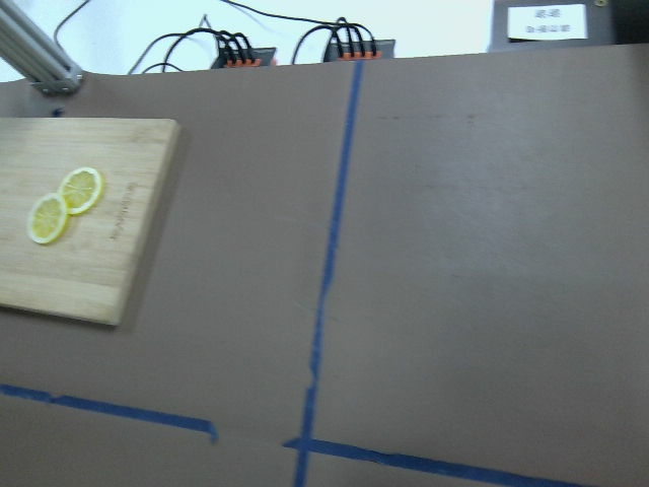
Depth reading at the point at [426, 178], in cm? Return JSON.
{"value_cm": 45.7}
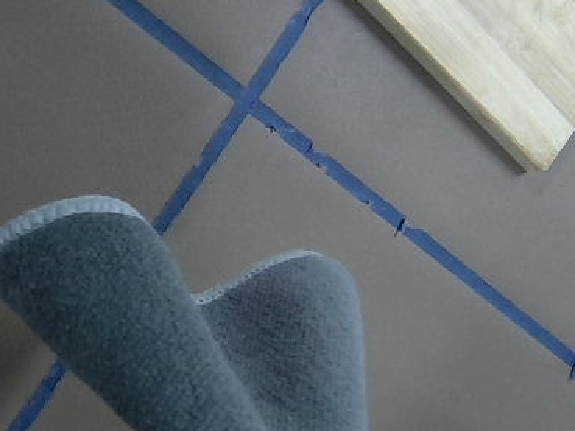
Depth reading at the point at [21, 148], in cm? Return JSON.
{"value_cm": 37.4}
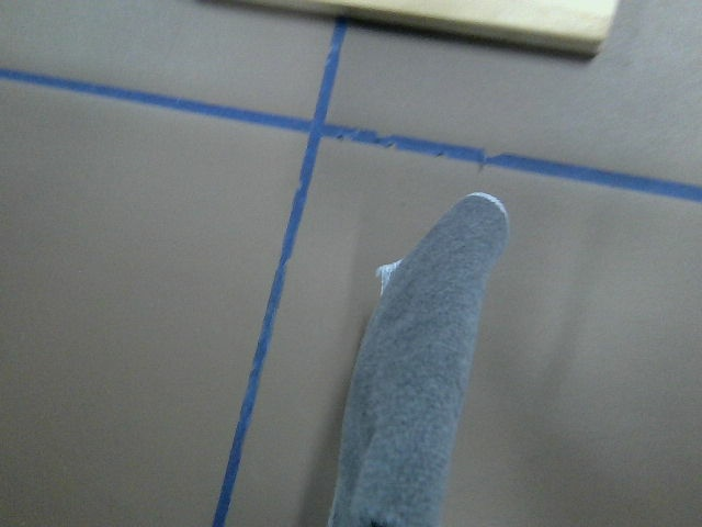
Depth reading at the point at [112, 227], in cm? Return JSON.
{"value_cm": 43.4}
